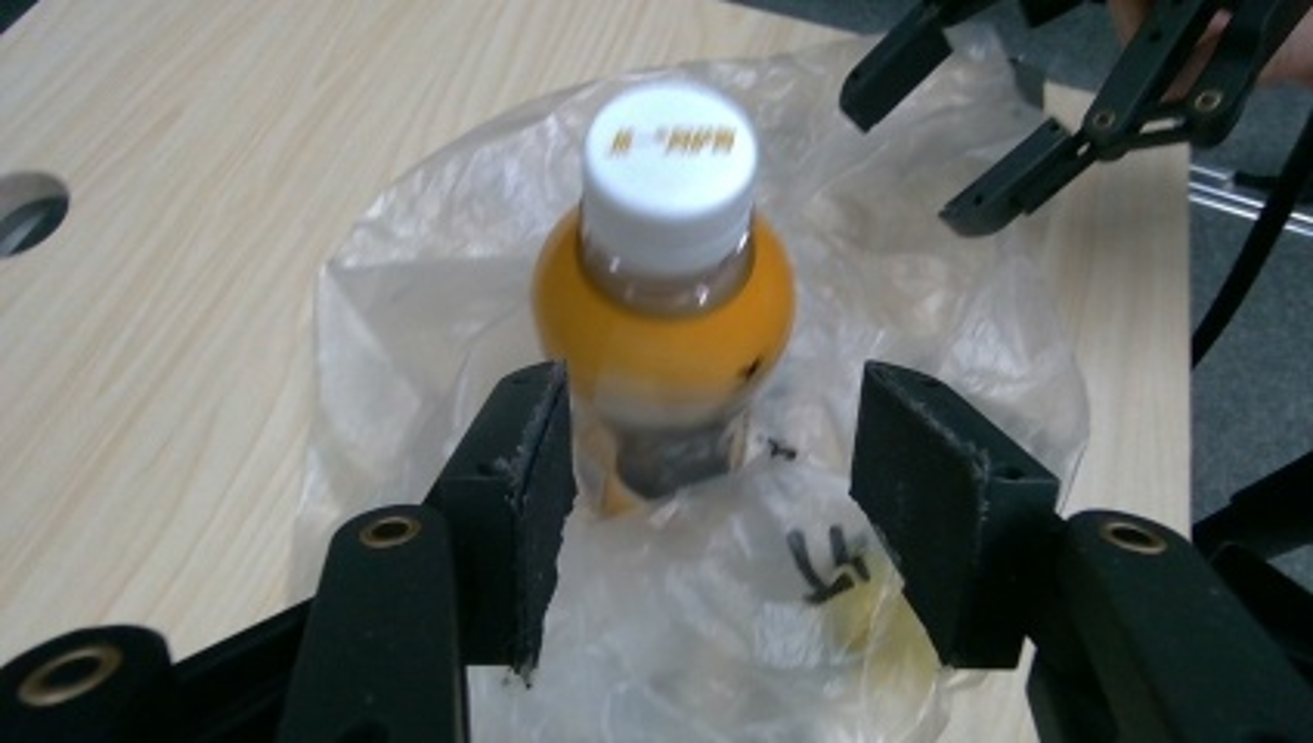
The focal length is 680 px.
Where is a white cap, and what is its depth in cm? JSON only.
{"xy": [673, 140], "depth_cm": 11.2}
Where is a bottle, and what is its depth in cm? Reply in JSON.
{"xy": [664, 277], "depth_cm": 12.1}
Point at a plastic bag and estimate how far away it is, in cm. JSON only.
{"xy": [735, 630], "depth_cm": 18.6}
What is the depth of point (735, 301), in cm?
13.3
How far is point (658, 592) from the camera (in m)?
0.19
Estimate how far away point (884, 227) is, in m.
0.30
